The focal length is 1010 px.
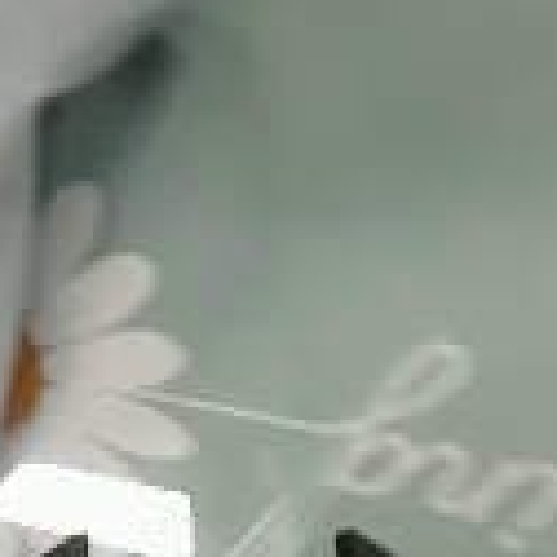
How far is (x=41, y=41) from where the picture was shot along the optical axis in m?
0.23

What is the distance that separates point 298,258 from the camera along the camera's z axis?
8.64 inches

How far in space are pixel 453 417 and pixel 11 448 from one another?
126 millimetres

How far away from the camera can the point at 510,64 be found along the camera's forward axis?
192mm

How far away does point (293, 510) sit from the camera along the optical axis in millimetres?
239

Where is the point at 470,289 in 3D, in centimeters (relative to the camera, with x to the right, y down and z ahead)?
(3.8, 0.2, 20.6)

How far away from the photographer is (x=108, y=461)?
259 mm

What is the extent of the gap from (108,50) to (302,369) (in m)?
0.08

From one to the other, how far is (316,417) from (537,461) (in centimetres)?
4.9

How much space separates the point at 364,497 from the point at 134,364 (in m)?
0.06

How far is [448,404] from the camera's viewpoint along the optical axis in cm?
21.4

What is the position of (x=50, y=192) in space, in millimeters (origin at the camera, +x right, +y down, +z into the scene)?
(-55, -21, 243)

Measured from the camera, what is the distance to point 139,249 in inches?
9.29

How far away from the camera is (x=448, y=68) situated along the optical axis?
19.6 centimetres

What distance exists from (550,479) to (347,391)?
0.151ft

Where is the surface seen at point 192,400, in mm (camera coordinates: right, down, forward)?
(-21, 29, 242)

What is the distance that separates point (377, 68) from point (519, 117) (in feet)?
0.09

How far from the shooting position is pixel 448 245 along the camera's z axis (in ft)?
0.67
